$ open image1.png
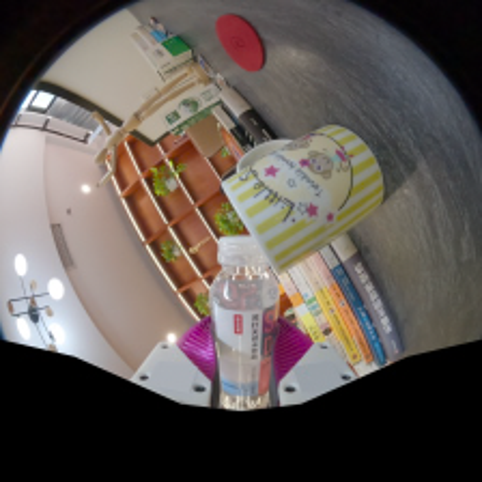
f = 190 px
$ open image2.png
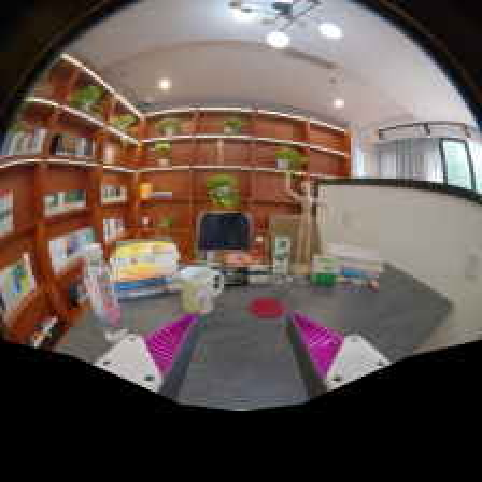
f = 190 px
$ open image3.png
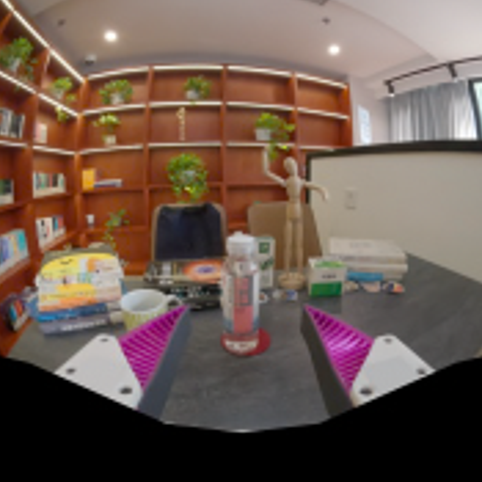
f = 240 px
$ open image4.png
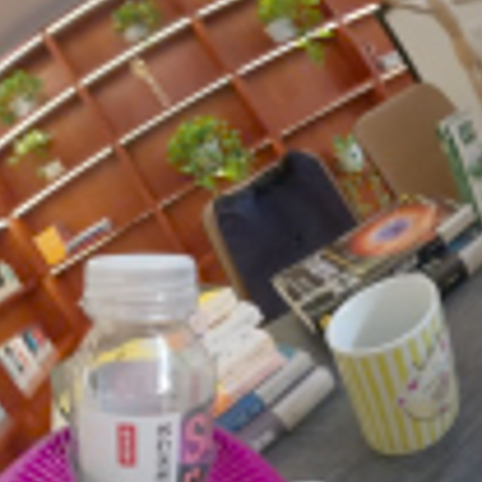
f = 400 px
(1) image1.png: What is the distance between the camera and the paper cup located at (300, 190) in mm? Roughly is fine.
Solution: 94 millimeters
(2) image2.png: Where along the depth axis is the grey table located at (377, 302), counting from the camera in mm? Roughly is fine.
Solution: 425 millimeters
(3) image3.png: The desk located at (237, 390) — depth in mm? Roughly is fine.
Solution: 293 millimeters
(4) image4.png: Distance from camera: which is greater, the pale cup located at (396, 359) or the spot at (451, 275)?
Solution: the spot at (451, 275)
